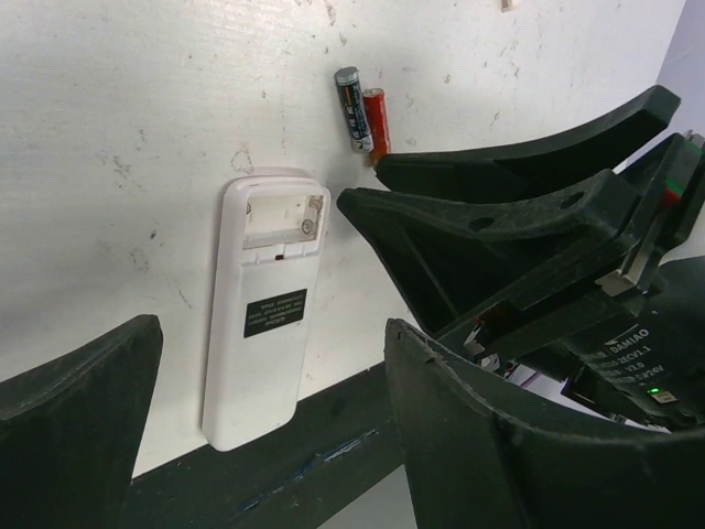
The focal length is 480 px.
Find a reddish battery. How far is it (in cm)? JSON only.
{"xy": [373, 96], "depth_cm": 23.0}
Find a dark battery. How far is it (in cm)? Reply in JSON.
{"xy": [347, 76], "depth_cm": 21.4}
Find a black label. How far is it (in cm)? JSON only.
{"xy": [275, 311], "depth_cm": 22.1}
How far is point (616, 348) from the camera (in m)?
0.166
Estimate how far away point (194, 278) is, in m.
0.205
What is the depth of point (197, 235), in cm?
19.9
